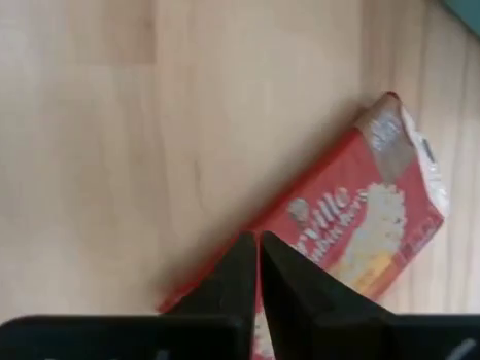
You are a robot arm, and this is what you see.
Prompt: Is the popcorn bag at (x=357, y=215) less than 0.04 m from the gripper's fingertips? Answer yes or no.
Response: no

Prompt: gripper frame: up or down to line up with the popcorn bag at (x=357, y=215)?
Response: down

